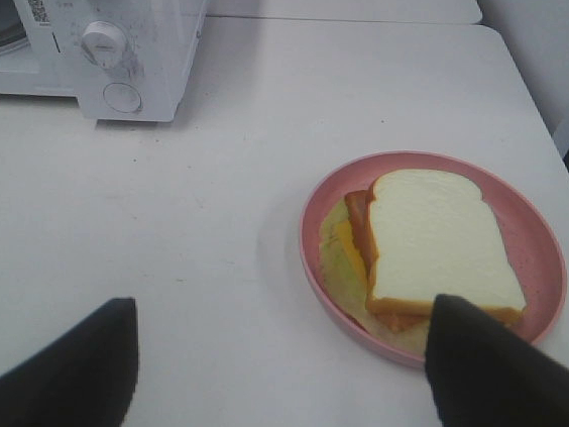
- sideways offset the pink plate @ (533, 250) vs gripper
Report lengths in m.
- It comes to 0.212 m to the right.
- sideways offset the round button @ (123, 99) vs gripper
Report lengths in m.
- It comes to 0.152 m to the left.
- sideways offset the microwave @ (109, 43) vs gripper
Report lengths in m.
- It comes to 0.145 m to the left.
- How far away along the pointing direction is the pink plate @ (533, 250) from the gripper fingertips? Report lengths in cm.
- The pink plate @ (533, 250): 27.2 cm.
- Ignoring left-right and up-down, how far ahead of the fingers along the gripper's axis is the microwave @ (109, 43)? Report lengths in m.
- 0.369 m from the fingertips.
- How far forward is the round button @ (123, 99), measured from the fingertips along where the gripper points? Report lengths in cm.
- 41.5 cm in the pointing direction.
